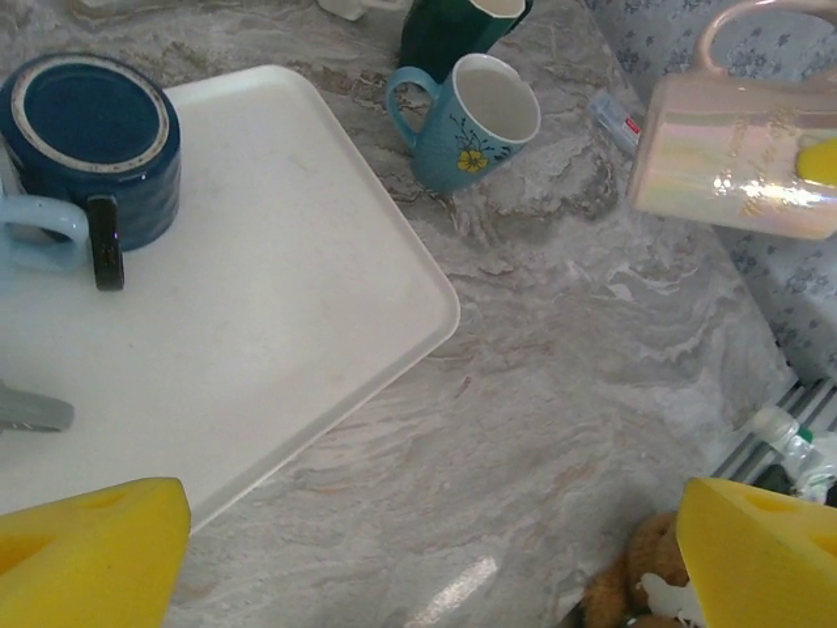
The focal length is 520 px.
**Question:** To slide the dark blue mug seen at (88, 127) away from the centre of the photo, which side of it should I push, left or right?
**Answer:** Right

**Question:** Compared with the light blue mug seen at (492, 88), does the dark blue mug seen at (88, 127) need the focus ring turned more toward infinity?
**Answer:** No

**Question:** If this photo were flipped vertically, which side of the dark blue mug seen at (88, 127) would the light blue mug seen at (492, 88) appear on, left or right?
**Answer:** Right

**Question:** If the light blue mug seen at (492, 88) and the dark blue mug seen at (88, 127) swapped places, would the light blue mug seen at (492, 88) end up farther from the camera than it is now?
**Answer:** No

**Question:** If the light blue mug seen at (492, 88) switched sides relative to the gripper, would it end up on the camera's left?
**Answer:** Yes

